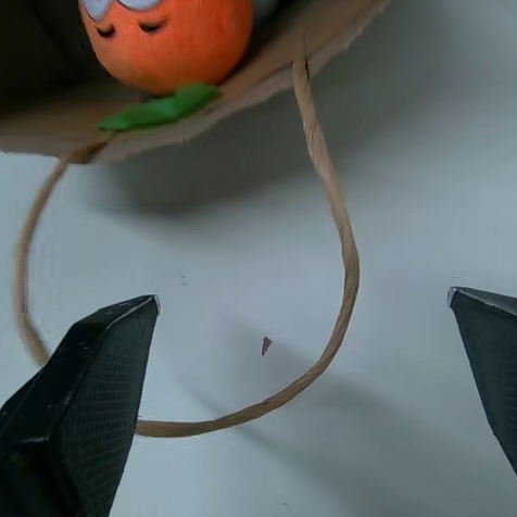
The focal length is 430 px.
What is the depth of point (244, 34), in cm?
15.6
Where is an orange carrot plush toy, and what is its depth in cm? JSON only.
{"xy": [159, 46], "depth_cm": 14.9}
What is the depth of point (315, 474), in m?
0.12
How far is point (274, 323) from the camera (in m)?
0.14
